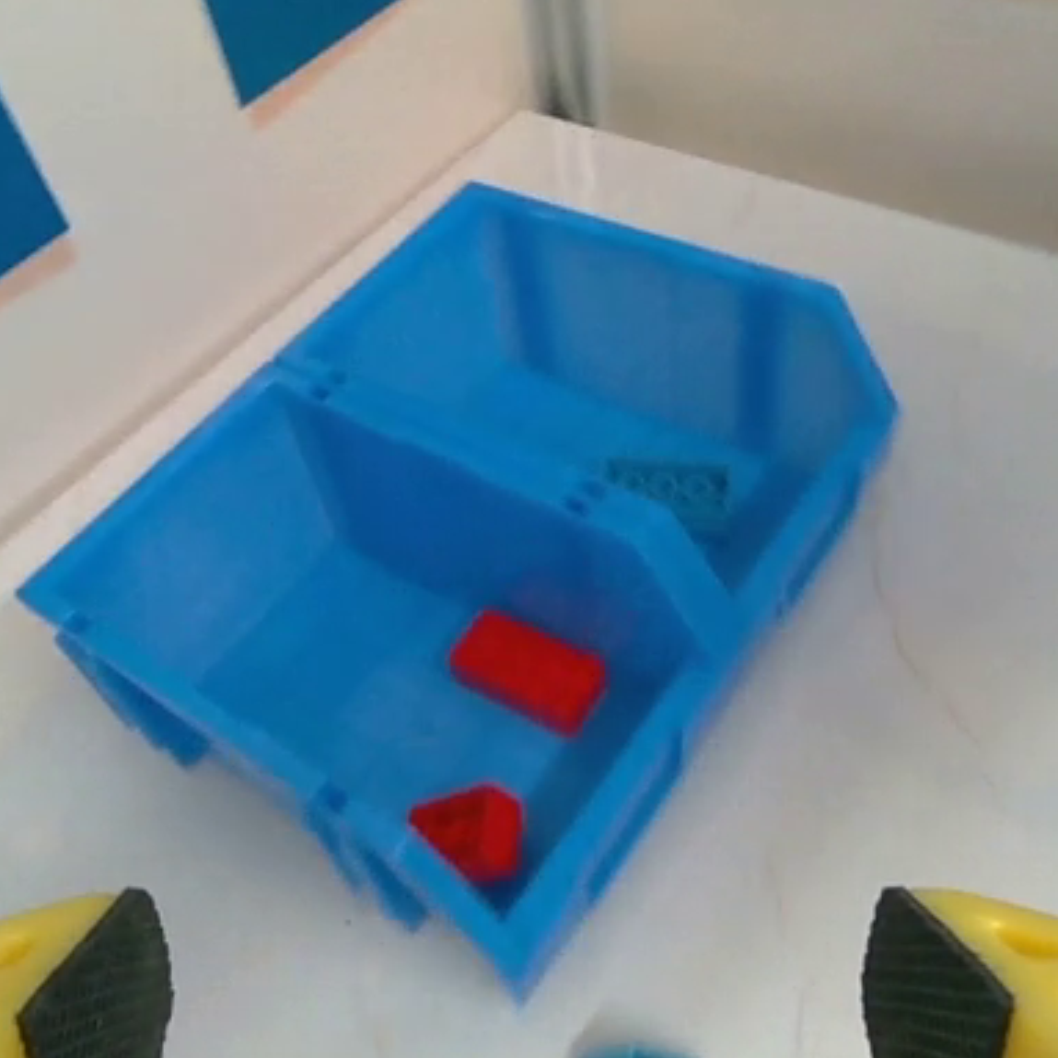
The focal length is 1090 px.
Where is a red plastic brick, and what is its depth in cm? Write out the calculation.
Location: (540, 675)
Opposite edges: (463, 636), (596, 703)
Span in the image = √((596 − 463)² + (703 − 636)²) = 149 px
Physical span ≈ 6.8 cm
Distance from the camera = focal length × physical span ÷ span in the image = 1090 × 6.8 ÷ 149 = 49.7 cm
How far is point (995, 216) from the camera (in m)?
0.686
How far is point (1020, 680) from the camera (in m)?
0.459
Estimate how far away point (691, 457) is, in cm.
56.2
